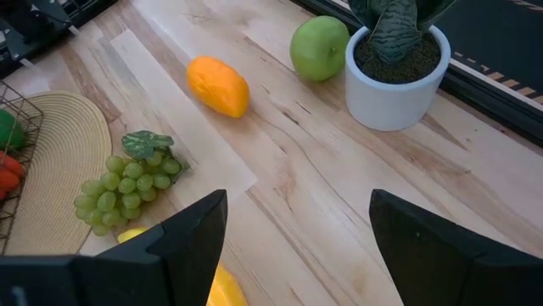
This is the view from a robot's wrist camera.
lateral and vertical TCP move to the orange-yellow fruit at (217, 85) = 7.9 cm left, 1.8 cm up
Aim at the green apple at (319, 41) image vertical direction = Up
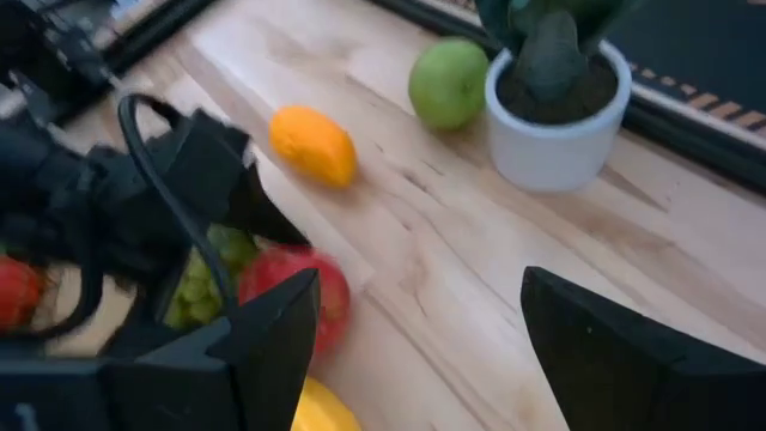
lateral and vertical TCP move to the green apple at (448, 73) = 3.8 cm right, 5.5 cm up
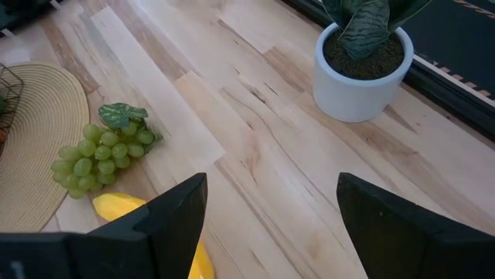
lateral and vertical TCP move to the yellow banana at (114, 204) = 16.2 cm left, 10.7 cm down
